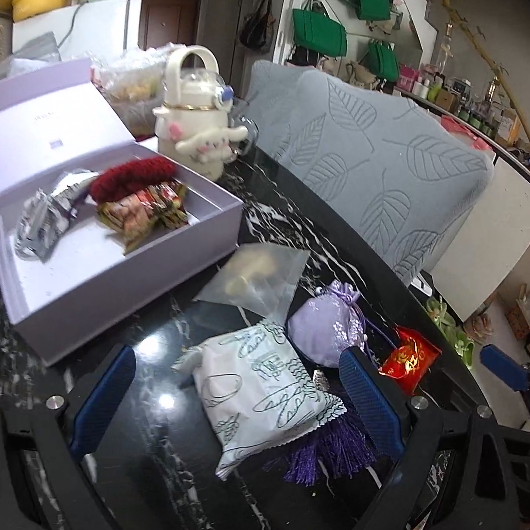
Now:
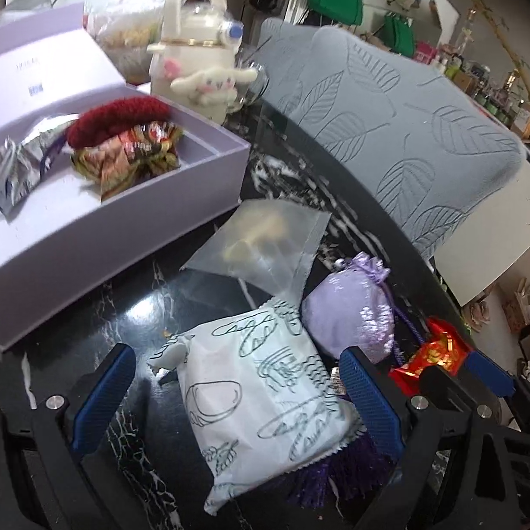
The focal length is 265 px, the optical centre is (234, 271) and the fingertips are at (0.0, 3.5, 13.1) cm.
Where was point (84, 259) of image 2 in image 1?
[118, 294]
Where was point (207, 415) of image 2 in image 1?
[217, 397]
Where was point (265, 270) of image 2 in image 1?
[257, 299]
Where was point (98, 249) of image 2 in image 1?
[129, 286]
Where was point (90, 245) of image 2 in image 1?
[123, 284]
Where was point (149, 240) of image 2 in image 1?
[166, 280]
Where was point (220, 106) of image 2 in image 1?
[217, 163]
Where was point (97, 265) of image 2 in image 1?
[125, 300]
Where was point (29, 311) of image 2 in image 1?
[72, 334]
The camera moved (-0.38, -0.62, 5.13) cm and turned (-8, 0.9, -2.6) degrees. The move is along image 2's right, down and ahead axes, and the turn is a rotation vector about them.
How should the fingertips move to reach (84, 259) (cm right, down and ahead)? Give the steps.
In image 1: (118, 294)
Lens distortion: too large to triangulate
Depth by eye ≈ 13.6 cm
Right of the camera ≈ -8.7 cm
Down from the camera ≈ -0.7 cm
Offset = (right, down, depth) - fingertips = (-8.7, -0.7, 13.6) - (0.0, 3.5, 13.1) = (-8.7, -4.2, 0.5) cm
Would the fingertips close on that exact spot? no
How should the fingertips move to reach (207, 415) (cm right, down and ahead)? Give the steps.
In image 1: (217, 397)
Lens distortion: large, but it has little effect on this depth
With the camera's turn undone = (217, 397) rotated by (8, -0.9, 2.6) degrees = (209, 353)
Parallax in y = 353 - 415 = -62 px
Pixels from centre = 353 - 271 = 82 px
Depth = (focal length × move down - pixels from centre × move ahead) / parallax = (265 × (-0.62) - 82 × 5.13) / (-62) = (-164.3 - 420.66) / (-62) = -584.96 / (-62) = 9.4 cm
Right of the camera ≈ -1.1 cm
Down from the camera ≈ 5.8 cm
Offset = (right, down, depth) - fingertips = (-1.1, 5.8, 9.4) - (0.0, 3.5, 13.1) = (-1.1, 2.3, -3.7) cm
Would the fingertips close on that exact spot? maybe
